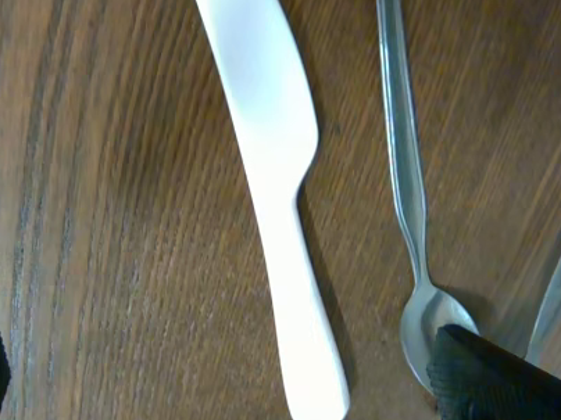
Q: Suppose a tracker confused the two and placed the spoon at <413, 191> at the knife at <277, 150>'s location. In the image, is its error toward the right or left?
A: Left
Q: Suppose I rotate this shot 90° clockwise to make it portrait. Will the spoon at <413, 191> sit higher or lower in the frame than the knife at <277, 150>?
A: Lower
